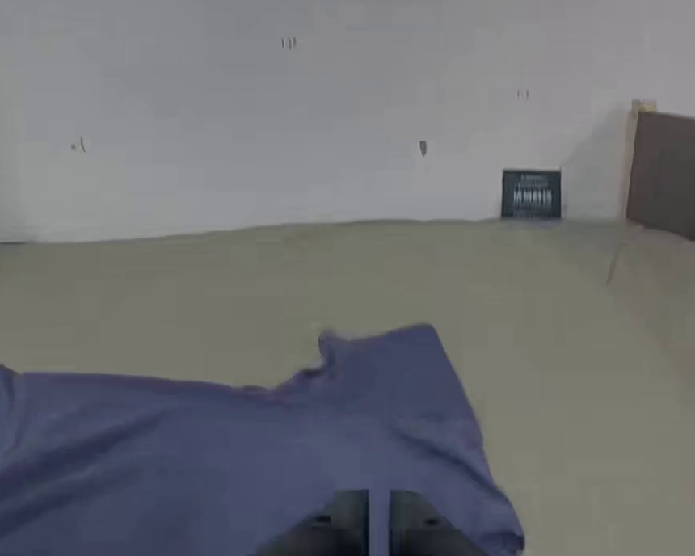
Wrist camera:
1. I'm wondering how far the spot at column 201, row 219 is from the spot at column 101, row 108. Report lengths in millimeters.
435 millimeters.
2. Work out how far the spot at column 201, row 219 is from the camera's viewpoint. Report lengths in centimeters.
123.0 centimeters.
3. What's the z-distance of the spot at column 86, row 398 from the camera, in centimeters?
48.1 centimeters.
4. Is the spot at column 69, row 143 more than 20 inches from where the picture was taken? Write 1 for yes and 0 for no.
1
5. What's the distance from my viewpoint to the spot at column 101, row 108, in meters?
1.116 meters.
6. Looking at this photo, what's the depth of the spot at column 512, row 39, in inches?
40.8 inches.
